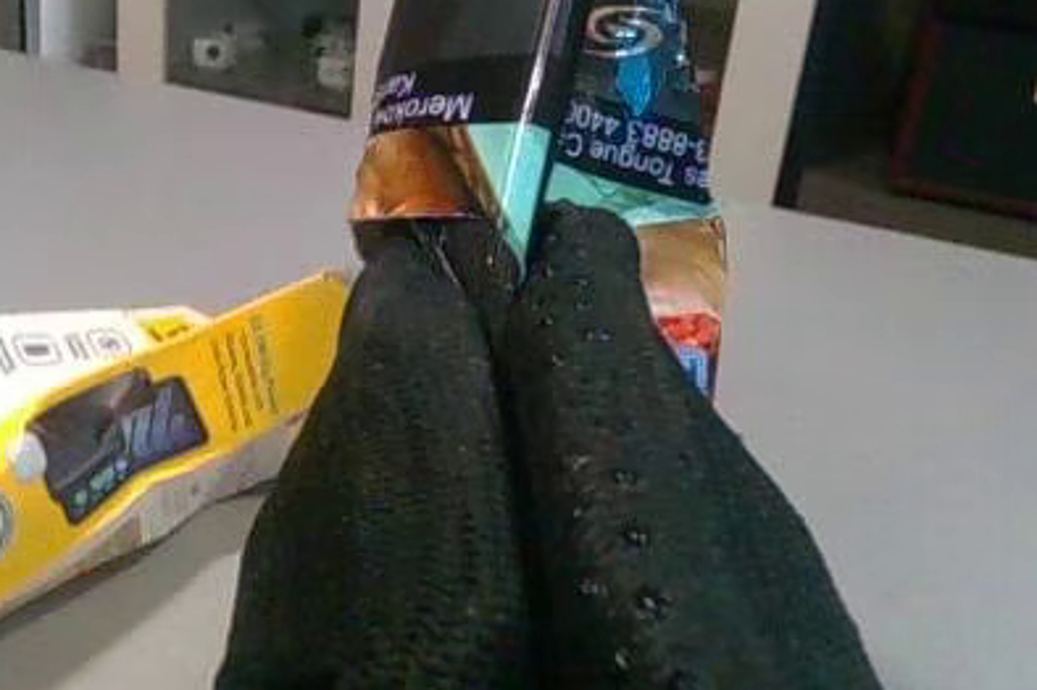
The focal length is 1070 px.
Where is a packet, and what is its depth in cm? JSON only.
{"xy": [532, 64], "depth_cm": 10.8}
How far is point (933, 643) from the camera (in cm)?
27.2
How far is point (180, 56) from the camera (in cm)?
127.7
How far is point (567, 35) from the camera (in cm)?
10.9
